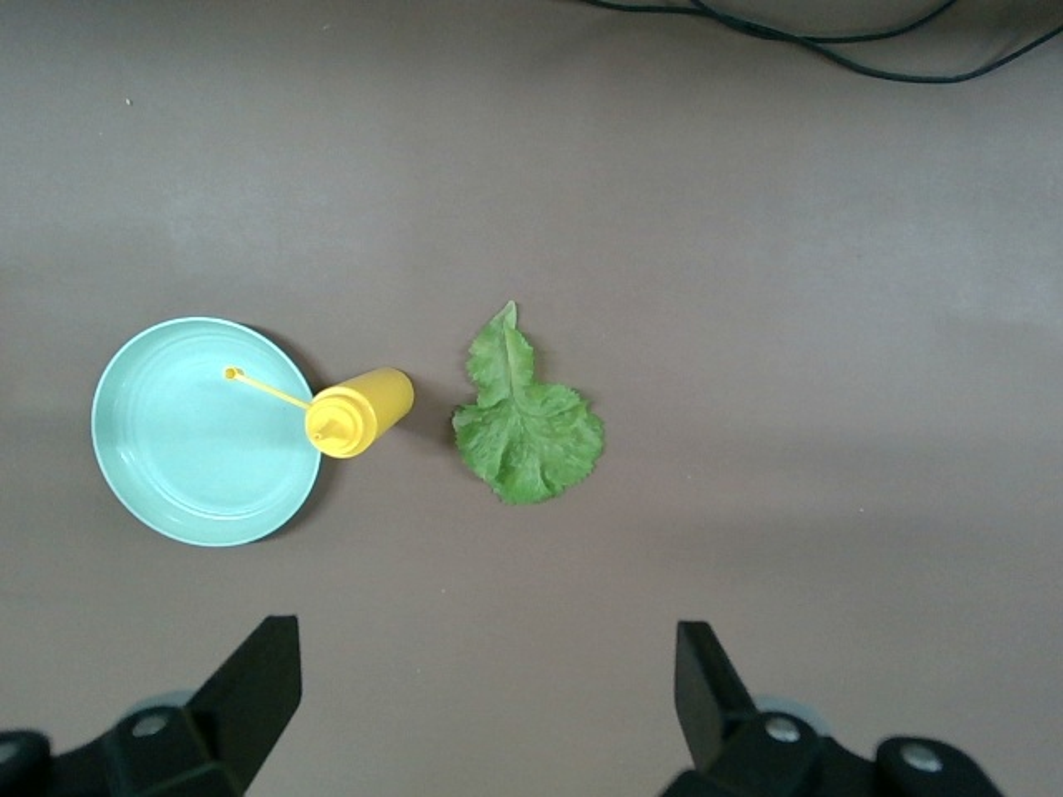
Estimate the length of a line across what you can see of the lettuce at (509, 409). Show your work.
Physical span: about 14.2 cm
Edges: (469, 355), (567, 487)
Apparent span = sqrt((567 - 469)^2 + (487 - 355)^2) = 164 px
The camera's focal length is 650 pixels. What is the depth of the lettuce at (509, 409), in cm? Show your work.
Depth = focal length * physical span / apparent span = 650 * 14.2 / 164 = 56.3 cm
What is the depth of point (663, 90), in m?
0.52
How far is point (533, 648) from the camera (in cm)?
58.8
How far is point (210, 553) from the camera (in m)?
0.58
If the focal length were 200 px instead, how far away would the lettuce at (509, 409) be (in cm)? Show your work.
Depth = focal length * physical span / apparent span = 200 * 14.2 / 164 = 17.3 cm
